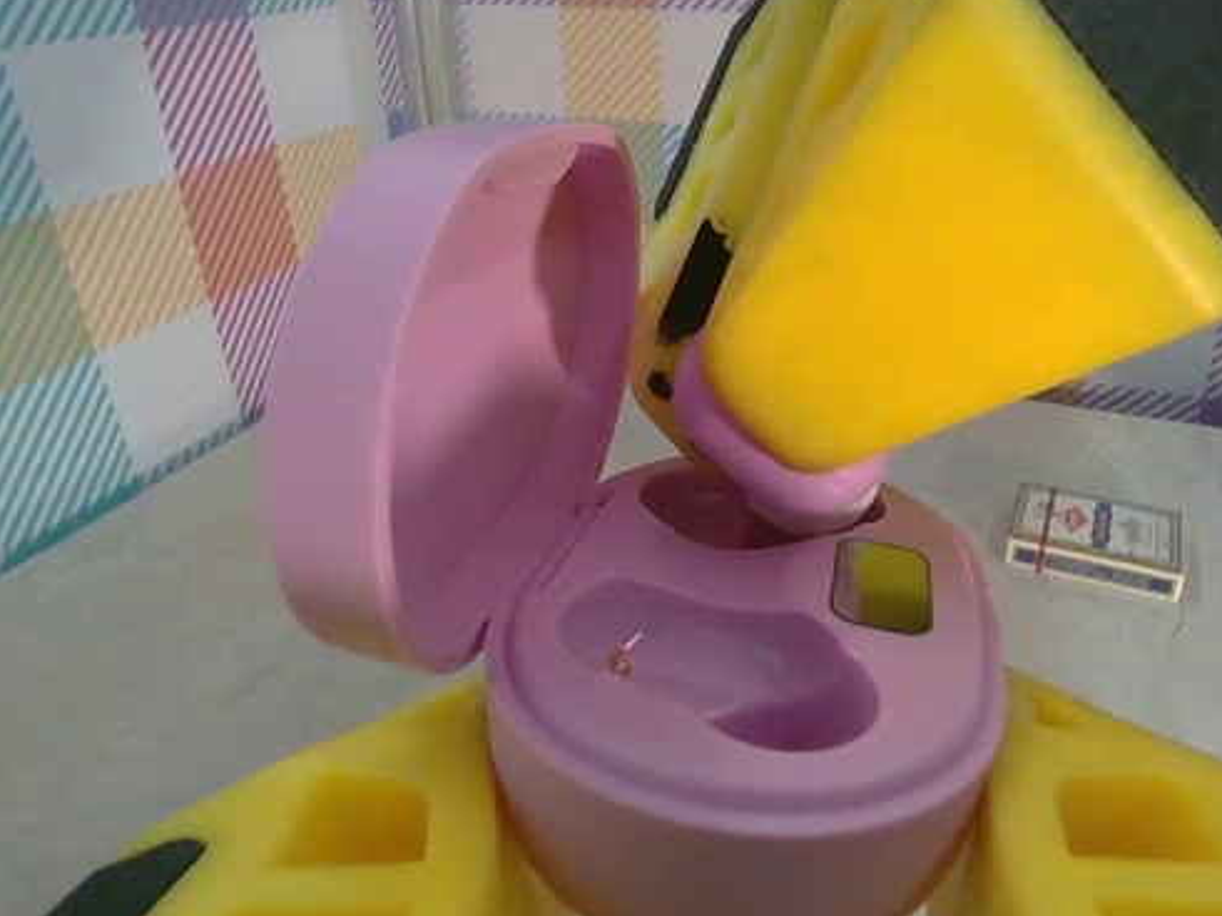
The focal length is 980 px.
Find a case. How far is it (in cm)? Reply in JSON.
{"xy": [807, 723], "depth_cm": 7.1}
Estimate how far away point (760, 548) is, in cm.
8.7
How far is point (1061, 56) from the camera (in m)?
0.066
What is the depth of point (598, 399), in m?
0.104
